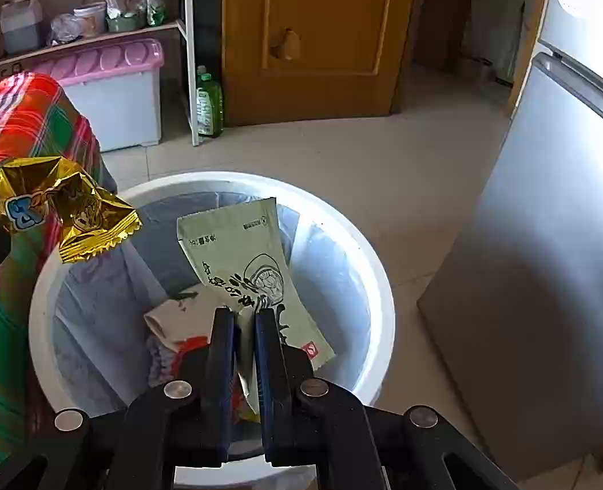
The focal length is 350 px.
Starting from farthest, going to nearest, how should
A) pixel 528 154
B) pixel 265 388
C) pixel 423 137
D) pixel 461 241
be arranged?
pixel 423 137 → pixel 461 241 → pixel 528 154 → pixel 265 388

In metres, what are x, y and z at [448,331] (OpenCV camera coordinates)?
(0.306, 0.175, 0.665)

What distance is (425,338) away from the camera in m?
0.75

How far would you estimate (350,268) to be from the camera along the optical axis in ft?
0.85

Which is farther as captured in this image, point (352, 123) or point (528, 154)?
point (352, 123)

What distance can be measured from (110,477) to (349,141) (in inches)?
53.23

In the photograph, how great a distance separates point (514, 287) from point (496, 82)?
2.95 metres

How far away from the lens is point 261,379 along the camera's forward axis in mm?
87

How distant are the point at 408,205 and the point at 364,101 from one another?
0.57 m

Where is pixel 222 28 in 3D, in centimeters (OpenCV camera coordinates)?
(-23.8, -72.4, 100.1)

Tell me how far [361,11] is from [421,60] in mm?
1418

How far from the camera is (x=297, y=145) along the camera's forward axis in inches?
48.59

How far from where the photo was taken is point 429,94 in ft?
6.15

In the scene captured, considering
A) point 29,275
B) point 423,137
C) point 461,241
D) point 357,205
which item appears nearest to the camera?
point 29,275

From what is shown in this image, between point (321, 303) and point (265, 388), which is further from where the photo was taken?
point (321, 303)

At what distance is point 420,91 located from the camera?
6.141 ft

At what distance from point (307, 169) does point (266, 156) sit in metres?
0.14

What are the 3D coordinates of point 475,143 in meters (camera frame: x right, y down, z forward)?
(0.876, -0.476, 1.539)

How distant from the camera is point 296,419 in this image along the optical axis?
7.5cm

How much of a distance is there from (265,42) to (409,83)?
1.21 metres

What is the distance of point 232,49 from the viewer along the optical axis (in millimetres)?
1047

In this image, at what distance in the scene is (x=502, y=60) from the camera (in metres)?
2.58
